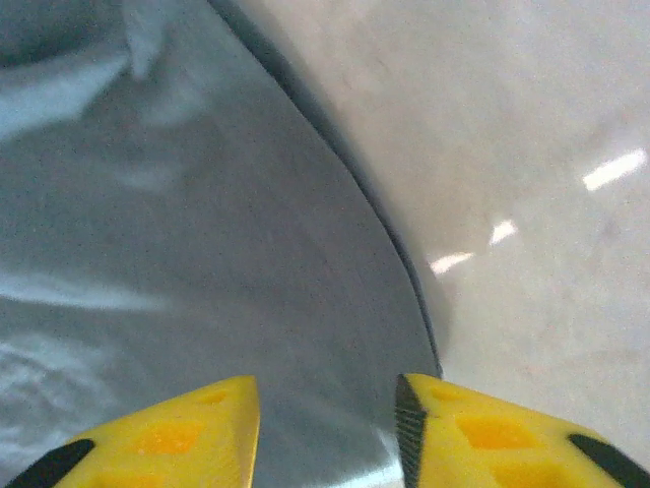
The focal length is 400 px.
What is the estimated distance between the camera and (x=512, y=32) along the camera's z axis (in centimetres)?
8.6

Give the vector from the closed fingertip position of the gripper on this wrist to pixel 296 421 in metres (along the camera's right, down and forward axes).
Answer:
(-0.011, 0.035, 0.065)

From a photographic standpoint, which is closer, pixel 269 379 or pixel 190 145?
pixel 190 145

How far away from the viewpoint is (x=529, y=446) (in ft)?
0.200

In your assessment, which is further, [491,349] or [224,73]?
[491,349]

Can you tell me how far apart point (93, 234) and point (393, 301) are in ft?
0.343

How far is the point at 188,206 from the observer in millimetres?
125

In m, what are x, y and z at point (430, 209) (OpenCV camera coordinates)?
(0.030, -0.010, 0.109)

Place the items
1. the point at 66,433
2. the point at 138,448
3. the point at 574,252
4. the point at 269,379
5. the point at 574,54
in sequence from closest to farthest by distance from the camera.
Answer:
the point at 138,448, the point at 574,54, the point at 574,252, the point at 269,379, the point at 66,433

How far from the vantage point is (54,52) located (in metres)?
0.107

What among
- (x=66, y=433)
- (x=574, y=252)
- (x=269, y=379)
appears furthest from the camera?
(x=66, y=433)

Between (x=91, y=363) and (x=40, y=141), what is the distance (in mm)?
101

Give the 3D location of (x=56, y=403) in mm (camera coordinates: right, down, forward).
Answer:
(-134, 80, 201)

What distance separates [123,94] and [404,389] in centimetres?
10.6

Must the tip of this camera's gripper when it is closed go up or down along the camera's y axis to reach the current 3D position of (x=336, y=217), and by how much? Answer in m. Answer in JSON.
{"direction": "up", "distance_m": 0.043}

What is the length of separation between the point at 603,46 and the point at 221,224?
10.6 centimetres

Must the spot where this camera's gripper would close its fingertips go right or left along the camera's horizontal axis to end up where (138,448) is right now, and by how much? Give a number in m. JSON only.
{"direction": "left", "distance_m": 0.031}

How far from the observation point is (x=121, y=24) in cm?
10.0

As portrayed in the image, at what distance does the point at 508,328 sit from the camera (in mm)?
122

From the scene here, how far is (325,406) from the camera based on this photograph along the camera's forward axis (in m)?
0.152

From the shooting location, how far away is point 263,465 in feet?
0.565

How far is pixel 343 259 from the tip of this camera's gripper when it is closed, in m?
0.042

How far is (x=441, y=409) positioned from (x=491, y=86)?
0.234 feet

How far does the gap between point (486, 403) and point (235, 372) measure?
0.350 feet

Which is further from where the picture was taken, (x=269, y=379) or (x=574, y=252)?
(x=269, y=379)

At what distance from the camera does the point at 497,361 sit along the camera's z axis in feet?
0.423

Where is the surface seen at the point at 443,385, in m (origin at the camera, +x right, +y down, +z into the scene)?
(0.025, 0.029, 0.081)
